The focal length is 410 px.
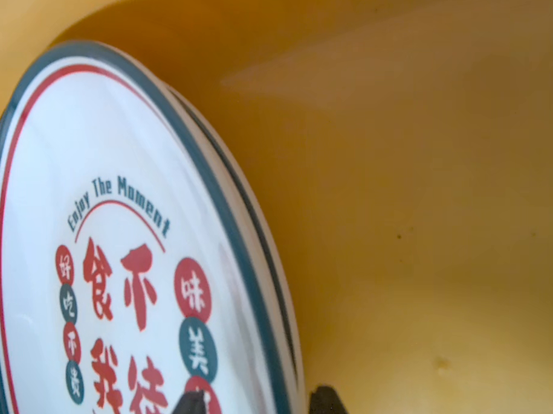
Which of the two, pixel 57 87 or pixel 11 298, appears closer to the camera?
pixel 57 87

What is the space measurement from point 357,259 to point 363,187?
22mm

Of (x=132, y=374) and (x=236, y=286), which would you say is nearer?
(x=236, y=286)

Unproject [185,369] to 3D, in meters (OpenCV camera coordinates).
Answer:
(-0.028, 0.047, 0.128)

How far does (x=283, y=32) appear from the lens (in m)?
0.13

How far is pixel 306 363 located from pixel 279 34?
10.6 cm

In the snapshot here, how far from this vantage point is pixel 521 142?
103 millimetres

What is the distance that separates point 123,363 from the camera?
15.3 cm

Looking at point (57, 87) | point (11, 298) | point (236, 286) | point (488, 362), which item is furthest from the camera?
point (11, 298)

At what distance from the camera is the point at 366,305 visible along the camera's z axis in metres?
0.13

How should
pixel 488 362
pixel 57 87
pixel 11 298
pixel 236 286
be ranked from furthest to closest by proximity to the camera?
pixel 11 298
pixel 57 87
pixel 488 362
pixel 236 286

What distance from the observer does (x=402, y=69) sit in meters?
0.12

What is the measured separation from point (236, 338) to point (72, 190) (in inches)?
3.81

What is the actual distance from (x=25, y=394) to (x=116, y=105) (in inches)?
6.10

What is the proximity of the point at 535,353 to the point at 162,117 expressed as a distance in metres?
0.11

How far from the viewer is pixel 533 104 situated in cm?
10.1

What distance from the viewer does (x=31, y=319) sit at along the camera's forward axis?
0.19 metres

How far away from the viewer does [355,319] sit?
0.439ft

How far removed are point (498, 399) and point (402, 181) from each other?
0.195 ft

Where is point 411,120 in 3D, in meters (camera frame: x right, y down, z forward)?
(0.038, -0.023, 0.116)

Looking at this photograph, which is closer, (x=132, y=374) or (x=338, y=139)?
(x=338, y=139)

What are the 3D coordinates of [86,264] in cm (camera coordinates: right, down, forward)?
(-7.5, 2.1, 15.8)

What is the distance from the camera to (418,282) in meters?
0.12
